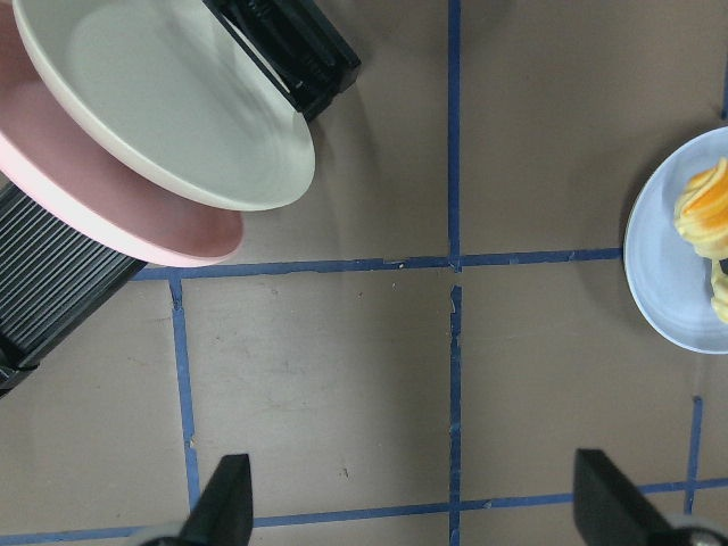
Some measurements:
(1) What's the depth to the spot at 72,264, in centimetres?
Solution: Approx. 41.8 centimetres.
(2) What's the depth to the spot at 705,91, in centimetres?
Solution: Approx. 45.6 centimetres.
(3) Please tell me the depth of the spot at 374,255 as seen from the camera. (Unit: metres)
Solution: Approx. 0.456 metres.
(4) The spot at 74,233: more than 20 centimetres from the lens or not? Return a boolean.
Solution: True
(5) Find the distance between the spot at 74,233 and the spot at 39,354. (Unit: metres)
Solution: Approx. 0.105 metres.
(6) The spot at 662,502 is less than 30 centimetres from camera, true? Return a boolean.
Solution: False
